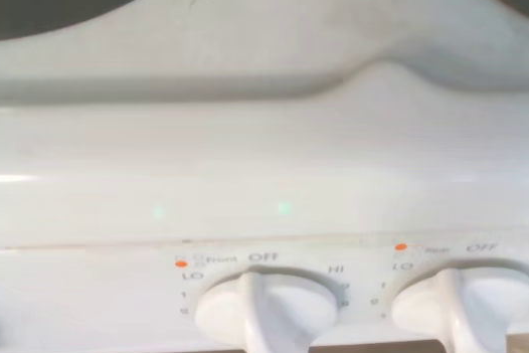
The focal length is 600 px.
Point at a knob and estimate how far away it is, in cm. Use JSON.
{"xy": [269, 315], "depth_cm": 19.4}
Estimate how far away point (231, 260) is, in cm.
19.2
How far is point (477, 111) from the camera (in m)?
0.17
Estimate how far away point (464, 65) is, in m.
0.18
